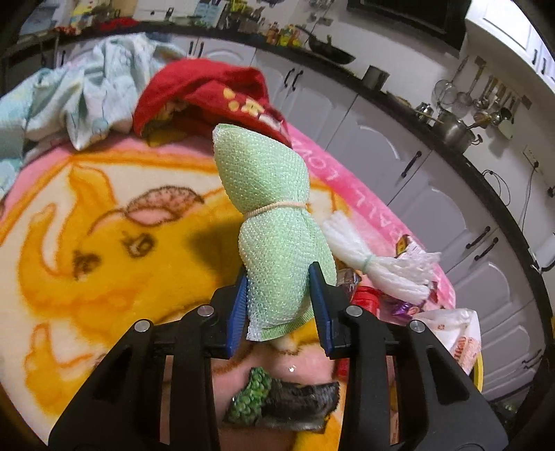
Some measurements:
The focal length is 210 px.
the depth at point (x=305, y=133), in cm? 103.5 centimeters
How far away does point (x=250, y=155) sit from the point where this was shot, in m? 0.113 meters
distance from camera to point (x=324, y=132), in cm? 94.7 centimeters
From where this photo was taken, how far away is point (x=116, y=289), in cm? 12.1 centimeters
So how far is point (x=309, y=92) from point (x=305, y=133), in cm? 22.2 centimeters
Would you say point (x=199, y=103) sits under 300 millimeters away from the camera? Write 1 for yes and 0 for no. 1
